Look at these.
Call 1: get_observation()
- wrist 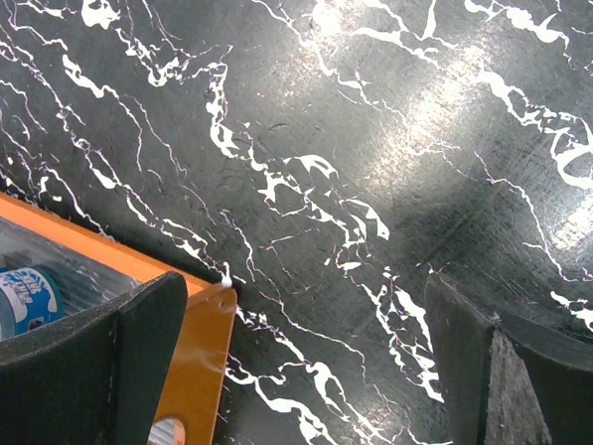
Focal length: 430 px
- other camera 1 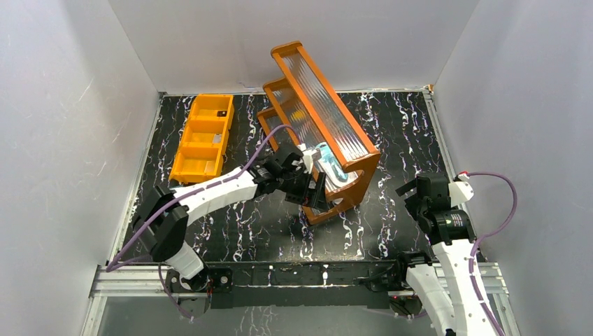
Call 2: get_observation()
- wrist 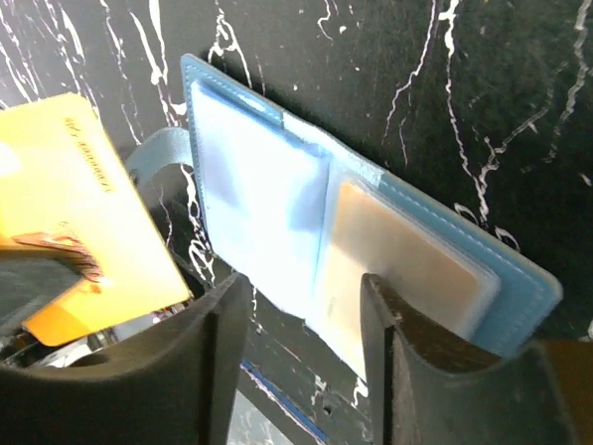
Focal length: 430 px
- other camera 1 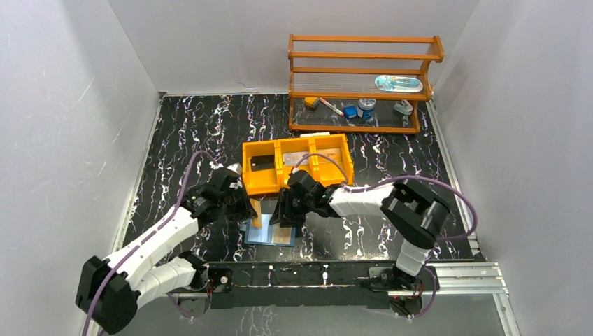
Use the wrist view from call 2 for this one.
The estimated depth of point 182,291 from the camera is 0.163 meters.
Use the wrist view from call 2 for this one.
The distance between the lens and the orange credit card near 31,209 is 0.126 meters.
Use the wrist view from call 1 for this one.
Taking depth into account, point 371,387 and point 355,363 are 0.020 meters apart.
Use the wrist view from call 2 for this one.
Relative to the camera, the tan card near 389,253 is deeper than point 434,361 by 0.070 meters.
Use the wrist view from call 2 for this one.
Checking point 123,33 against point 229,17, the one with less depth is point 229,17.
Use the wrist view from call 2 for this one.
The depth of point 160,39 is 0.193 meters.
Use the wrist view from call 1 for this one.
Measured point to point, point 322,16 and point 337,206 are 0.118 meters apart.
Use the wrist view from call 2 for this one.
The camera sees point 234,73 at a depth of 0.166 meters.
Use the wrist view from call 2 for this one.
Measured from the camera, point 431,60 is 0.106 meters away.
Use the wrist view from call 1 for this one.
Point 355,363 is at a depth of 0.295 meters.
